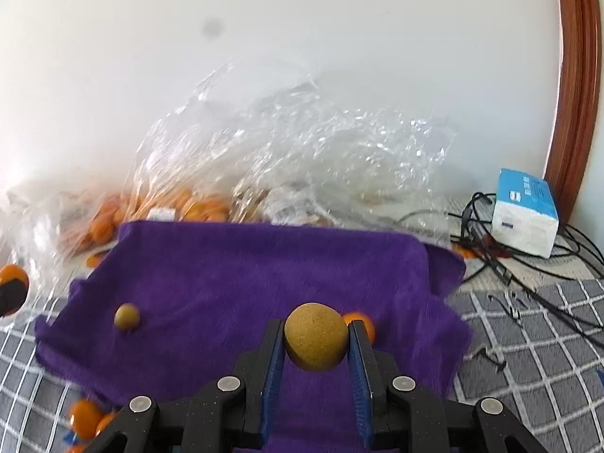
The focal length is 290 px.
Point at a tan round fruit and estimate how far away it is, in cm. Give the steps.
Pixel: (316, 336)
Edges: (316, 303), (316, 371)
Size in the image = 371 - 303 = 68 px
Actual size: about 2.6 cm
Distance = focal length * actual size / size in the image = 290 * 2.6 / 68 = 11.1 cm
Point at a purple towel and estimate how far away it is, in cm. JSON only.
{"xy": [206, 287], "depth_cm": 27.5}
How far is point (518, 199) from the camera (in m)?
0.288
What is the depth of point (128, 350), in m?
0.213
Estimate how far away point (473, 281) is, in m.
0.270
